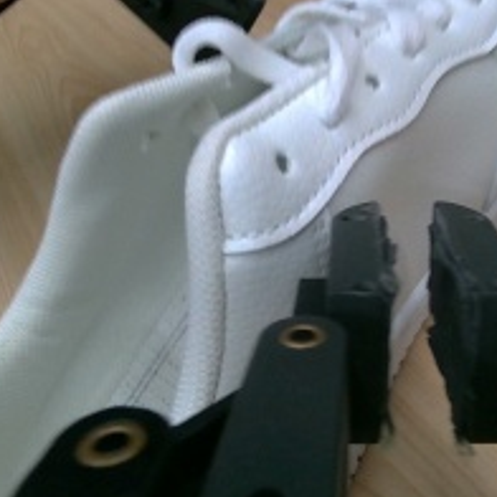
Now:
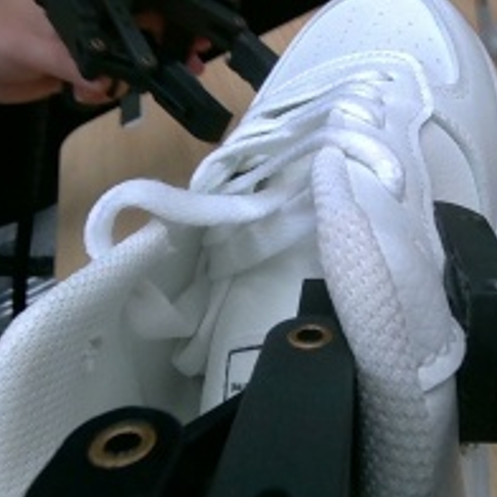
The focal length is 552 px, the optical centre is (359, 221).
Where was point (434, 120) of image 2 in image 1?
moved
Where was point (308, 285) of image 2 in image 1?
on the gripper
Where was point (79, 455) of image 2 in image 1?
on the gripper
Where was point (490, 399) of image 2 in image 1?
on the gripper
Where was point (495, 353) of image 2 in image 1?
on the gripper
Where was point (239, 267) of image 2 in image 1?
out of view
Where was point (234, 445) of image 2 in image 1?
on the gripper
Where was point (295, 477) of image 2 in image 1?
on the gripper
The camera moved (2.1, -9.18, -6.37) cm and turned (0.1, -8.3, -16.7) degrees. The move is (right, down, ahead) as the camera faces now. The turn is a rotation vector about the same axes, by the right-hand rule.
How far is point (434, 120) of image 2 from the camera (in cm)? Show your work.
Match in image 1: it moved, so can't triangulate
Depth by eye ≈ 12.6 cm
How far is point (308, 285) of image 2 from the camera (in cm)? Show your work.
Match in image 1: it moves with the camera, so can't triangulate
Depth by eye ≈ 8.8 cm
